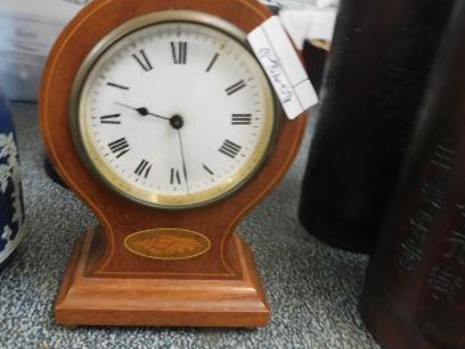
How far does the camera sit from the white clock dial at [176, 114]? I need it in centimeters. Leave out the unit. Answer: 42.6
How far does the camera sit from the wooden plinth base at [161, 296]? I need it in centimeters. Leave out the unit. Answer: 46.4
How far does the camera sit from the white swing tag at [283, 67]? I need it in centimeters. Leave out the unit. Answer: 41.4
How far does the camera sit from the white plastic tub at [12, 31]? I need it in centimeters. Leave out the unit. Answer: 76.1
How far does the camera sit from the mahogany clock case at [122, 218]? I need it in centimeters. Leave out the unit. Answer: 45.5
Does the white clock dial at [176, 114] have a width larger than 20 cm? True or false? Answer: False.
